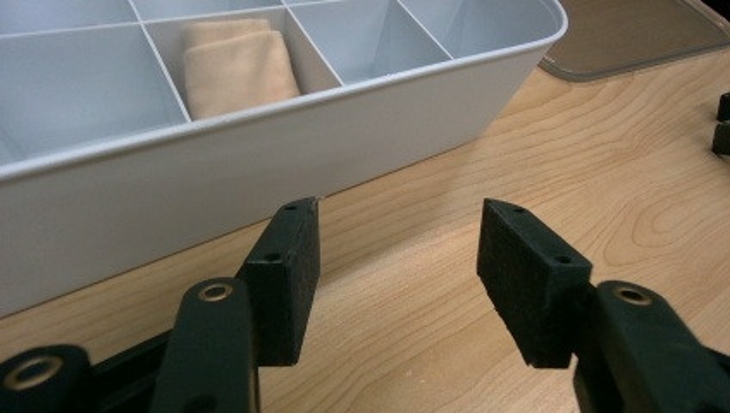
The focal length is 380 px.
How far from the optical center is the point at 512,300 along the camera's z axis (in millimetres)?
84

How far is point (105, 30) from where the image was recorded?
0.140 meters

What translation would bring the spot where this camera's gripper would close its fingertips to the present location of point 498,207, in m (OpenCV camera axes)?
(0.023, -0.007, -0.021)

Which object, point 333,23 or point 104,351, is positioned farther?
point 333,23

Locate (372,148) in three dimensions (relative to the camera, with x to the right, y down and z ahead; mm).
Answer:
(3, -26, 166)

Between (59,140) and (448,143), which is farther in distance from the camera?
(448,143)

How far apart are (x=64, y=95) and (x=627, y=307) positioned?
0.651 feet

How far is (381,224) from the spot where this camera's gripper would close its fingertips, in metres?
0.076

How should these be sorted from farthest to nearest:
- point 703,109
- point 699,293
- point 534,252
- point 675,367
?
1. point 703,109
2. point 699,293
3. point 534,252
4. point 675,367

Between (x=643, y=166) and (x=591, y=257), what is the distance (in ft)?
0.343

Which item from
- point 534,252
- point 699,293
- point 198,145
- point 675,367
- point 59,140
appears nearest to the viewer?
point 675,367

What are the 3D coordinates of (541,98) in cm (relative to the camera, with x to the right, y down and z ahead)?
(13.2, -8.1, 27.8)

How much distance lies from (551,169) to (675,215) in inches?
3.49

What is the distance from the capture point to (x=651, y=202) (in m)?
0.243

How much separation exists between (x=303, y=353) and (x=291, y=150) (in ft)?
0.264

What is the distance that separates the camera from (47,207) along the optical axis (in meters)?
0.097

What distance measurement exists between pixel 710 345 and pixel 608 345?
0.203 meters

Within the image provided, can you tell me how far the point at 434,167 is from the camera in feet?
0.714

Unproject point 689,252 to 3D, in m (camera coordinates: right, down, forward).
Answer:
(0.199, 0.028, 0.227)

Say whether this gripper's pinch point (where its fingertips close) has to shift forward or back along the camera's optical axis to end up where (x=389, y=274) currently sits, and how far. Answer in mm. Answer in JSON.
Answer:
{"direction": "forward", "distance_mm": 62}

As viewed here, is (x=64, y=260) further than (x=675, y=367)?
Yes

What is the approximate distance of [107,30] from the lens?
140 millimetres

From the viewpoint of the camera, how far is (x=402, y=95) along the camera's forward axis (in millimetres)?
138

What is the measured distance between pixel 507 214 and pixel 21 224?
12.4cm

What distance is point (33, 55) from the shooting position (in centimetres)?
13.5

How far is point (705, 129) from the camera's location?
30.5cm

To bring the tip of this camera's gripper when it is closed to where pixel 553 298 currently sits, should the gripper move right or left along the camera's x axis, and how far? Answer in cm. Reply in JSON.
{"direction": "right", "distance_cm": 2.6}
